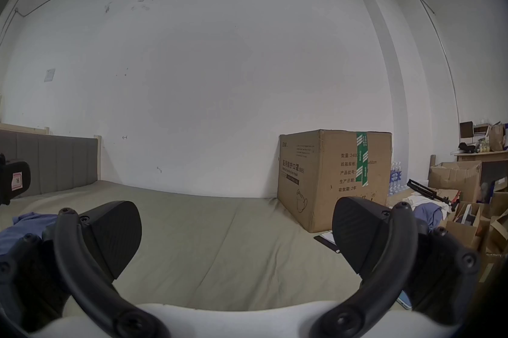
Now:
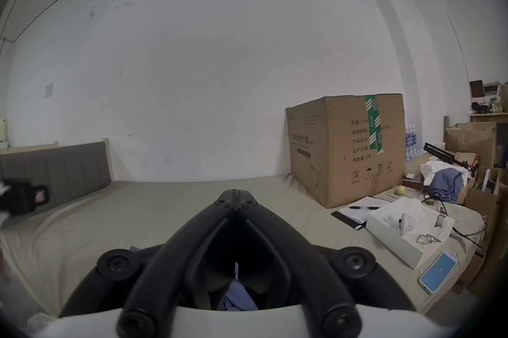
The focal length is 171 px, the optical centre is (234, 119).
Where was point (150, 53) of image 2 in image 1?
[158, 60]
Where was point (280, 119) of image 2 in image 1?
[273, 144]
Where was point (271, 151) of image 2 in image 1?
[260, 174]
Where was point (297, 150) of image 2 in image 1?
[286, 176]
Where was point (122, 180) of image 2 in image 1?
[108, 180]
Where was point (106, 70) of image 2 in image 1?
[111, 67]
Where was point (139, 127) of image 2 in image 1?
[135, 131]
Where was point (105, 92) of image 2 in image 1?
[106, 90]
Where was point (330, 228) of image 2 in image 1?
[312, 250]
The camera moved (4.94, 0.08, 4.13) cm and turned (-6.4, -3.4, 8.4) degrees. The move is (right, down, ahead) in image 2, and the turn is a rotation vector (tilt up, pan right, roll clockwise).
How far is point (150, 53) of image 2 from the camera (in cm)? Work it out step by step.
In image 1: (158, 60)
Lens distortion: too large to triangulate
Depth by eye ≈ 126.5 cm
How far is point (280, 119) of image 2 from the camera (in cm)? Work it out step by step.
In image 1: (273, 144)
Lens distortion: small
Corrected for the turn = (273, 144) rotated by (6.4, 3.4, -8.4) degrees = (285, 118)
Shift in x = 285 − 280 = 5 px, too small to triangulate
Depth by eye ≈ 125.4 cm
